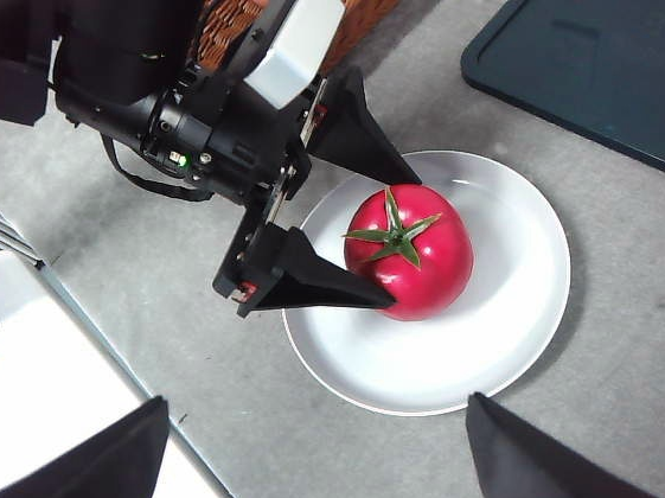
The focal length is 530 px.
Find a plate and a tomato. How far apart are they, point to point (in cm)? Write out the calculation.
Plate: pixel (391, 366), depth ≈ 34.1 cm
Tomato: pixel (407, 240), depth ≈ 29.0 cm
Difference in the image plane ≈ 7.7 cm
Depth difference = 34.1 - 29.0 = 5.1 cm
Distance = √(difference in the image plane² + depth difference²) = √(7.7² + 5.1²) = 9.2 cm
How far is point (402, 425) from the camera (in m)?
0.327
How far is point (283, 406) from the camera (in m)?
0.361
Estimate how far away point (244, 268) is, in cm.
25.1
